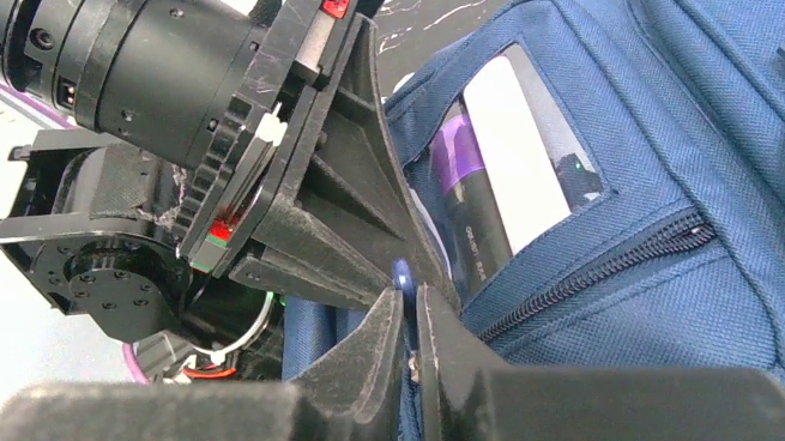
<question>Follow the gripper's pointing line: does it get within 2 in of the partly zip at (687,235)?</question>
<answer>no</answer>
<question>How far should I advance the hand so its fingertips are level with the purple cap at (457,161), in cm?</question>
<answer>6.8</answer>
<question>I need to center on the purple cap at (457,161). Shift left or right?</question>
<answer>right</answer>
